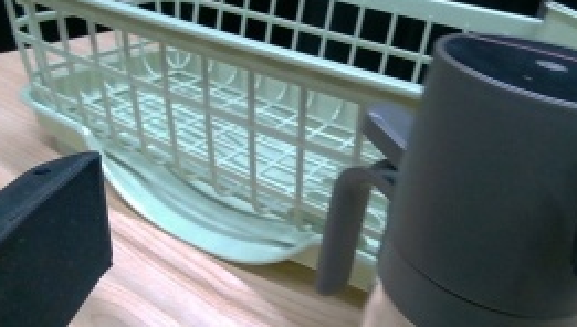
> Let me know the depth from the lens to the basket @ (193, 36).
approximately 0.240 m
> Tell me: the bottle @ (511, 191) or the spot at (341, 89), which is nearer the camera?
the bottle @ (511, 191)
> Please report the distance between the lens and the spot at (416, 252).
approximately 0.124 m
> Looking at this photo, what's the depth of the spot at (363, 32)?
approximately 1.876 m
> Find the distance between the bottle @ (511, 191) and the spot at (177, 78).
approximately 0.439 m
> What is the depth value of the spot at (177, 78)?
approximately 0.499 m
